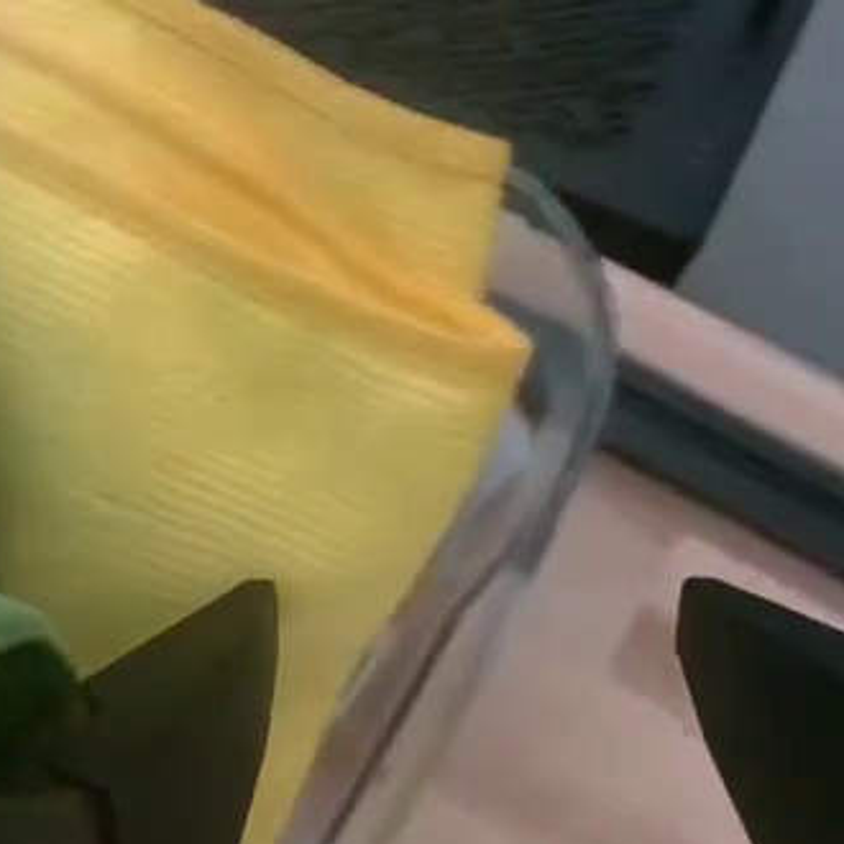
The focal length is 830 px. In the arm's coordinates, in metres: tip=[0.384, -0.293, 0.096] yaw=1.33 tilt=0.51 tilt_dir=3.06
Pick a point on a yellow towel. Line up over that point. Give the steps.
Yellow towel: pixel (216, 333)
Going straight down, the gripper lands at: (480, 596)
Offset right in the picture ≈ -0.040 m
Offset up in the picture ≈ 0.040 m
Picture right, in the arm's axes = (cos(yaw), sin(yaw)) = (cos(1.33), sin(1.33)) = (0.238, 0.971)
Picture up, in the arm's axes = (-sin(yaw), cos(yaw)) = (-0.971, 0.238)
Move = offset right × picture right + offset up × picture up = -0.040 × (0.238, 0.971) + 0.040 × (-0.971, 0.238) = (-0.048, -0.029) m
Goal = tip + move = (0.384, -0.293) + (-0.048, -0.029) = (0.336, -0.322) m
Distance to move = √((-0.048)² + (-0.029)²) = 0.056 m
Lined up before moving (within 0.02 m)? 0.056 ≥ 0.02, so no
